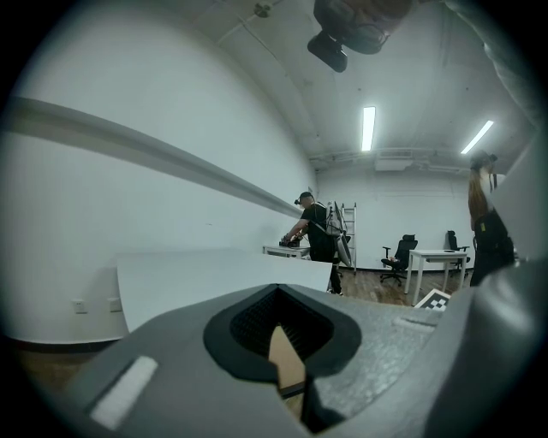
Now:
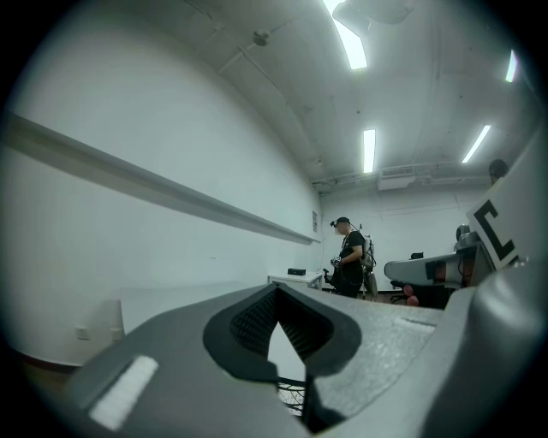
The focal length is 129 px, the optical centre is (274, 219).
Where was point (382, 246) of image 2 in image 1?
[375, 226]
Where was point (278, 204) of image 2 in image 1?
[275, 175]
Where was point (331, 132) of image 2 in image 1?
[331, 107]
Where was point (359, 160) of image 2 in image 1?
[357, 138]
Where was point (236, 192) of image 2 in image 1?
[233, 159]
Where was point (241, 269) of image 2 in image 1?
[237, 237]
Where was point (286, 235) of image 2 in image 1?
[281, 208]
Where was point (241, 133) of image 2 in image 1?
[238, 102]
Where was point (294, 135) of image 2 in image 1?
[293, 108]
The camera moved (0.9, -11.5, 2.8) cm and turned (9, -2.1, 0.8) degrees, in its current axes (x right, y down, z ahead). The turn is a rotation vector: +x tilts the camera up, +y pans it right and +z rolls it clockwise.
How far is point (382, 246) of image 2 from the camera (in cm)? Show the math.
Match in image 1: (375, 226)
Lens distortion: too large to triangulate
Depth ≈ 265.8 cm
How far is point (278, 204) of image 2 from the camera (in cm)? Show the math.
Match in image 1: (275, 175)
Lens distortion: small
With the camera's turn undone = (275, 175) rotated by (-9, 2.1, -0.8) degrees = (279, 197)
Disparity in y = 197 − 204 = -7 px, too small to triangulate
Depth ≈ 179.7 cm
